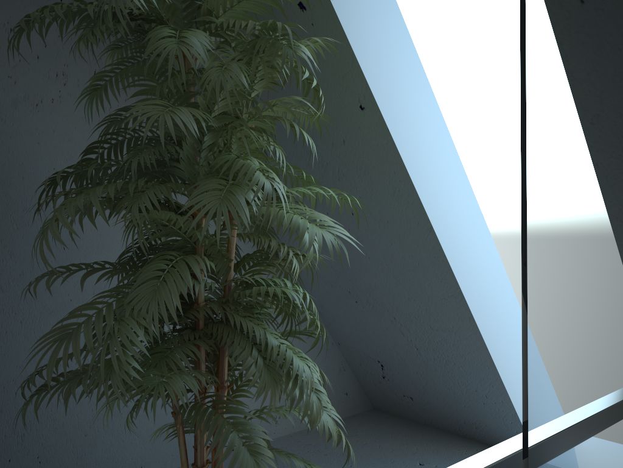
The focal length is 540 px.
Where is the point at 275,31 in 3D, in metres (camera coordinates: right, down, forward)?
(-0.08, -0.47, 1.26)

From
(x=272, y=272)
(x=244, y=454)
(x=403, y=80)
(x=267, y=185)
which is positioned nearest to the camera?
(x=267, y=185)

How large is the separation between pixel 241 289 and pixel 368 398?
7.35 ft

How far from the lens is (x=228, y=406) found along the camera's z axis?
1433 millimetres

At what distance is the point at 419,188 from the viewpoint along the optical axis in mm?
2123

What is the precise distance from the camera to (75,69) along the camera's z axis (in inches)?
92.6

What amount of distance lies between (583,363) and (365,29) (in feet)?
5.44

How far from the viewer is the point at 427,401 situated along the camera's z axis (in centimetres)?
307

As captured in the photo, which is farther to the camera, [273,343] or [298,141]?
[298,141]

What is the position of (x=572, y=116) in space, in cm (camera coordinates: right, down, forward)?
(24, -11, 50)

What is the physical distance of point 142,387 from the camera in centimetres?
124

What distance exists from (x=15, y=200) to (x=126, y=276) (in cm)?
111

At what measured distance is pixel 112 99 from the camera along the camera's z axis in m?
2.46

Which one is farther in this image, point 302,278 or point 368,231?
point 302,278

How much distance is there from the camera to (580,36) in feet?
1.69

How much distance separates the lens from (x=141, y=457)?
253 centimetres

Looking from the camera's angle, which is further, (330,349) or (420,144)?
(330,349)

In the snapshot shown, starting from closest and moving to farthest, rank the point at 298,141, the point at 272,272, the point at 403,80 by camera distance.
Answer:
the point at 272,272 → the point at 403,80 → the point at 298,141

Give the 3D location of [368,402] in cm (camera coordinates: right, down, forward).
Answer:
(37, 110, 354)

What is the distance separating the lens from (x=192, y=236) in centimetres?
145

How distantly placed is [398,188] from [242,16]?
93 cm

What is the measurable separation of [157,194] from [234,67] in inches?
13.6

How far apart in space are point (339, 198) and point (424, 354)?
1.37m
